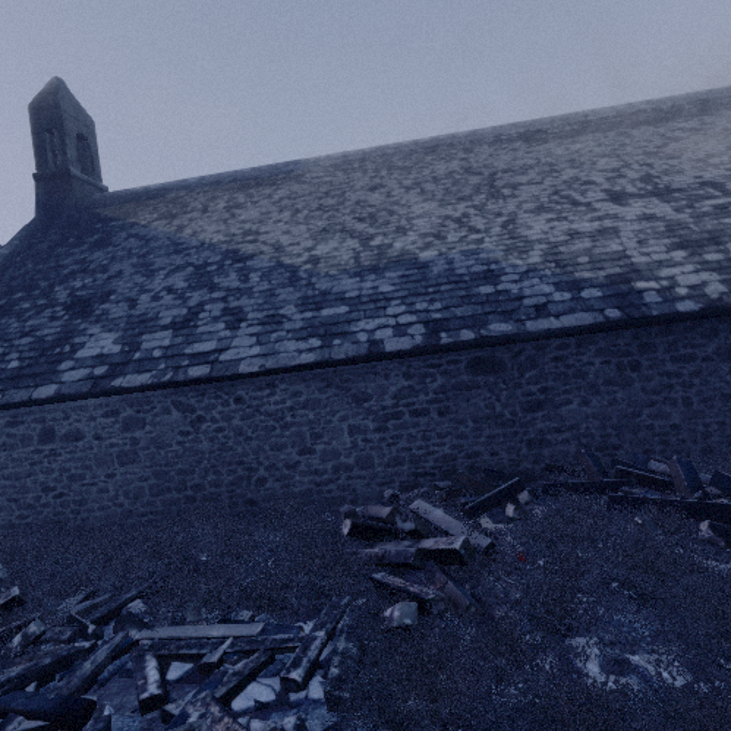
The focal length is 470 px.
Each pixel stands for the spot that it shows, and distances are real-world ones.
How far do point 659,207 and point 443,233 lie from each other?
457cm

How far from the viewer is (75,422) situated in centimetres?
890

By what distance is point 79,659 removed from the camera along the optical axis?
5235 mm

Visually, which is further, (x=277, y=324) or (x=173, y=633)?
(x=277, y=324)

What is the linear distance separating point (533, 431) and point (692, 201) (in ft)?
20.9

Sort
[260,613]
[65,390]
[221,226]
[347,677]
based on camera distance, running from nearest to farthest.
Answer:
[347,677], [260,613], [65,390], [221,226]

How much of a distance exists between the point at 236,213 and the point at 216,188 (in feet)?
7.48

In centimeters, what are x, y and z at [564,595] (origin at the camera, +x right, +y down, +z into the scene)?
(203, 234, 502)

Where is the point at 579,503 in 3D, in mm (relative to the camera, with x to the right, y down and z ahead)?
(3153, 2012, 7168)

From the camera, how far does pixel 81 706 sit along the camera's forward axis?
14.0ft

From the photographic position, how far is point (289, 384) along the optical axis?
8.56 meters

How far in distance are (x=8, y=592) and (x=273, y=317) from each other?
5.76 metres

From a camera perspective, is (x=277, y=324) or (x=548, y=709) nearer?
(x=548, y=709)

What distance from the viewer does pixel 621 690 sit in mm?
3936

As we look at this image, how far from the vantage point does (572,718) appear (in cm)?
345

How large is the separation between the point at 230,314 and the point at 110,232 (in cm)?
628

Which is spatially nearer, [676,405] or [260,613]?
[260,613]

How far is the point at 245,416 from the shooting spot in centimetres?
865

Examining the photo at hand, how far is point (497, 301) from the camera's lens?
869 cm

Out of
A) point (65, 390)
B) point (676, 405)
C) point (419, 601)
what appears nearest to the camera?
point (419, 601)

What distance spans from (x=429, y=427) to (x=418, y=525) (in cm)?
248

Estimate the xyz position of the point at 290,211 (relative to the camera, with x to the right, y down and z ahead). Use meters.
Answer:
(-2.02, -4.14, 12.27)

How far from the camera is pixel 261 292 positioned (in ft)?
32.7
